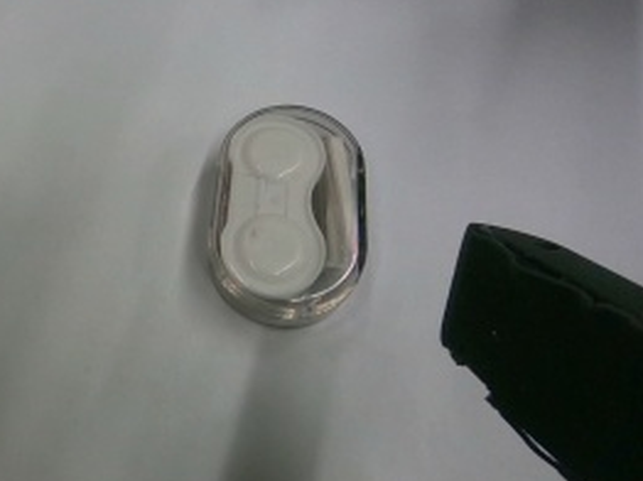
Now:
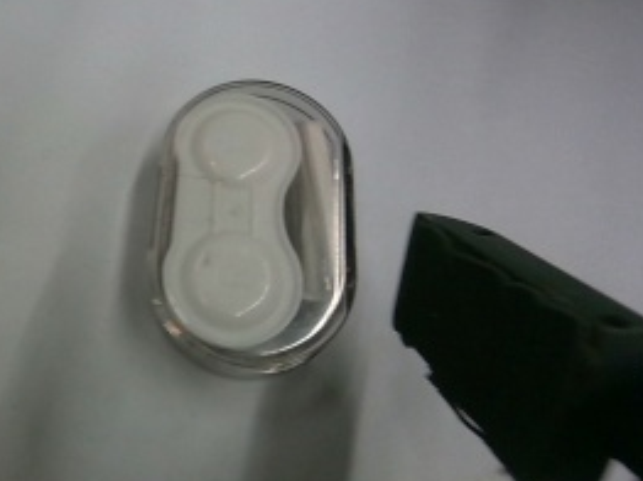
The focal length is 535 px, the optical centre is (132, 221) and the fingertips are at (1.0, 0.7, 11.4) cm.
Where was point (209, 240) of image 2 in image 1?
[255, 220]
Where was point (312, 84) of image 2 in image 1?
[336, 108]
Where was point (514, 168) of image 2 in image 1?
[505, 174]
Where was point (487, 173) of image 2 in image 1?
[483, 177]
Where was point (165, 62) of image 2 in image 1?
[220, 93]
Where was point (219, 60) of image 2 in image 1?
[263, 90]
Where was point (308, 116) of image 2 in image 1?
[331, 132]
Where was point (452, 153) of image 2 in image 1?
[453, 162]
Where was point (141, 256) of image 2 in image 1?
[203, 233]
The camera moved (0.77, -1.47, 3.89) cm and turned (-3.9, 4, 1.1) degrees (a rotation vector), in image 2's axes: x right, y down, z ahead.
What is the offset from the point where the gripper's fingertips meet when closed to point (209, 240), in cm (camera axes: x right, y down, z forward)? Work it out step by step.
In image 1: (255, 220)
Lens distortion: small
Corrected for the turn = (255, 220) rotated by (3.9, -4, -1.1) degrees = (216, 182)
Shift in y = 182 - 240 = -58 px
Pixels from centre = 182 - 221 = -39 px
Depth = (focal length × move down - pixels from centre × move ahead) / shift = (535 × (-1.47) - (-39) × 3.89) / (-58) = (-786.45 - (-151.71)) / (-58) = -634.74 / (-58) = 10.9 cm
Right of the camera = (x - centre x) × depth / focal length = (209 - 132) × 10.9 / 535 = 1.6 cm
Down from the camera = (y - centre y) × depth / focal length = (240 - 221) × 10.9 / 535 = 0.4 cm
From the fingertips = (right, down, depth) - fingertips = (1.6, 0.4, 10.9) - (1.0, 0.7, 11.4) = (0.6, -0.3, -0.5) cm
Would the fingertips close on that exact spot? yes
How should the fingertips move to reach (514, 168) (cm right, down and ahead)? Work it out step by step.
In image 1: (505, 174)
Lens distortion: small
Corrected for the turn = (505, 174) rotated by (3.9, -4, -1.1) degrees = (454, 133)
Shift in x = 454 - 514 = -60 px
Pixels from centre = 454 - 132 = 322 px
Depth = (focal length × move right - pixels from centre × move ahead) / shift = (535 × 0.77 - 322 × 3.89) / (-60) = (411.95 - 1252.58) / (-60) = -840.63 / (-60) = 14.0 cm
Right of the camera = (x - centre x) × depth / focal length = (514 - 132) × 14.0 / 535 = 10.0 cm
Down from the camera = (y - centre y) × depth / focal length = (168 - 221) × 14.0 / 535 = -1.4 cm
From the fingertips = (right, down, depth) - fingertips = (10.0, -1.4, 14.0) - (1.0, 0.7, 11.4) = (9.0, -2.1, 2.6) cm
Would the fingertips close on that exact spot? no
